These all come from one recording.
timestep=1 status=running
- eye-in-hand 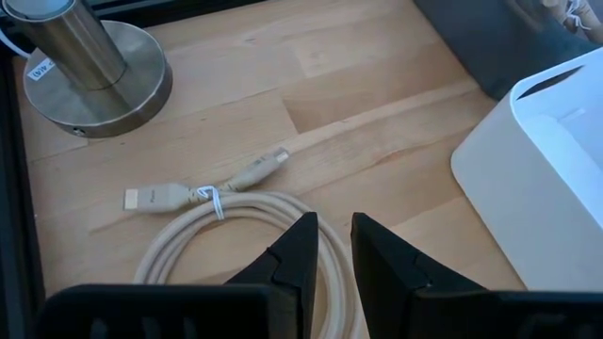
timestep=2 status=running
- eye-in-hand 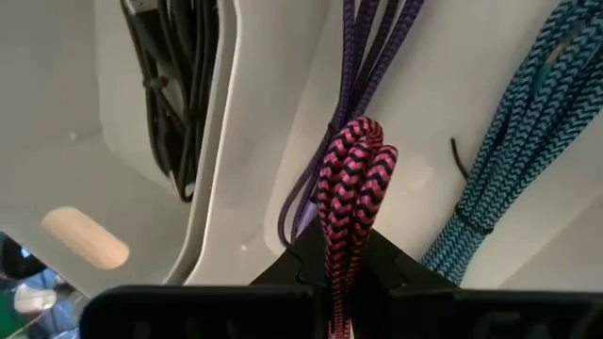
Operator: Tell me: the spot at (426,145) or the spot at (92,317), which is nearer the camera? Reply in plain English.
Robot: That's the spot at (92,317).
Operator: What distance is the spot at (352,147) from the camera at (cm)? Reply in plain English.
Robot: That's 7.0 centimeters.
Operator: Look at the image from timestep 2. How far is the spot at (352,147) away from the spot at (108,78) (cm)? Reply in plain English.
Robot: Around 19.8 centimeters.
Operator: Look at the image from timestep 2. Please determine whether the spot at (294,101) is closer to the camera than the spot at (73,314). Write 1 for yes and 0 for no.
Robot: 1
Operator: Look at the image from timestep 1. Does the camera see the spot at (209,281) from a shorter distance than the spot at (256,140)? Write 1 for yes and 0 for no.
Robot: 1
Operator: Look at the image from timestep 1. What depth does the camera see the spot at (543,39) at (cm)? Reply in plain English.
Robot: Approximately 22.7 centimeters.
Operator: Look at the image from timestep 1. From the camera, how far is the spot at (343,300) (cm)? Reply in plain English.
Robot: Maybe 20.0 centimeters.
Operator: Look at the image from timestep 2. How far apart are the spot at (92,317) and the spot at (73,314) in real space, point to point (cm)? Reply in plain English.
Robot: The distance is about 269.8 centimeters.
